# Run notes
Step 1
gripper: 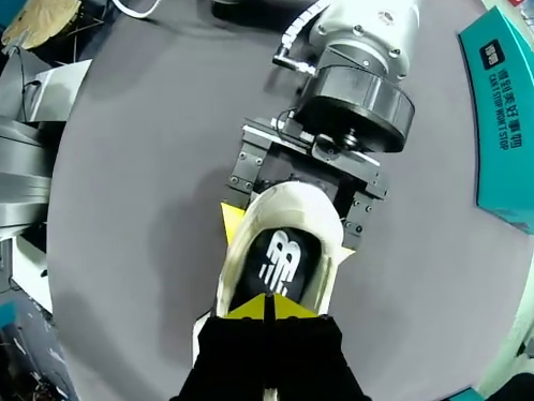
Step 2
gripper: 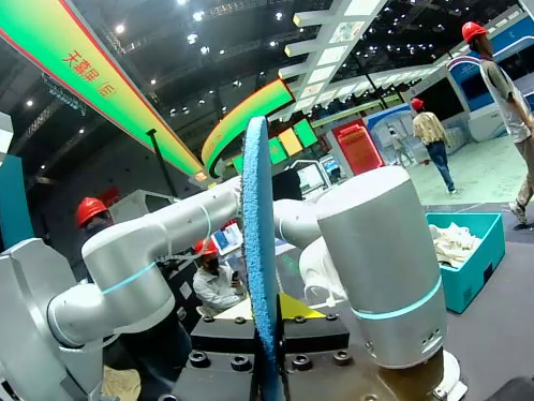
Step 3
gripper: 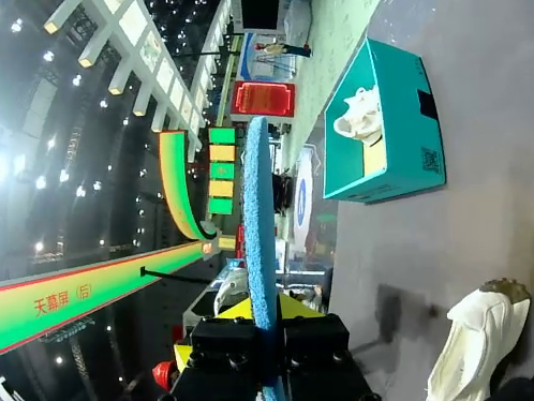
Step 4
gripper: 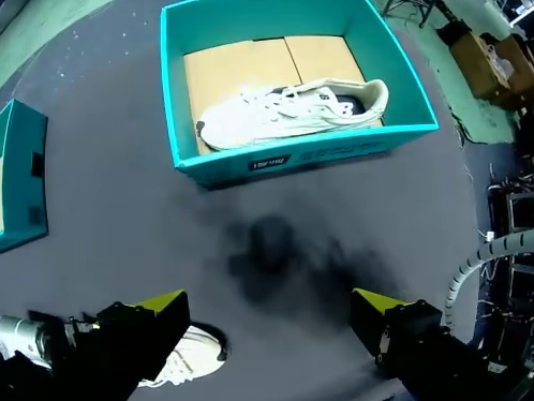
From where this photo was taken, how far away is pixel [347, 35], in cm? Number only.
39.2

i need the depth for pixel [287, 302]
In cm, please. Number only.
36.0

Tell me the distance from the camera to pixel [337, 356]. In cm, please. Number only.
35.6

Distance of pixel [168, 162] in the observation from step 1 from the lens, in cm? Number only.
22.6

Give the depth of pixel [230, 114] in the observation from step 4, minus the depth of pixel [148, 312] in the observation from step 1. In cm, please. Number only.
8.6

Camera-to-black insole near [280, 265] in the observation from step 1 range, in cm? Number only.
18.5

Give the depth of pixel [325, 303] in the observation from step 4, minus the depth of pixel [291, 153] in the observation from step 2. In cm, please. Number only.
-795.8

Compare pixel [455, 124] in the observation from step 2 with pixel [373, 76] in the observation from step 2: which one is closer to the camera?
pixel [455, 124] in the observation from step 2

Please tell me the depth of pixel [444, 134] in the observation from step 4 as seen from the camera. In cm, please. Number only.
42.1

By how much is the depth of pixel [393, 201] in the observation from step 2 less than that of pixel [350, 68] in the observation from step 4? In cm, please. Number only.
25.4

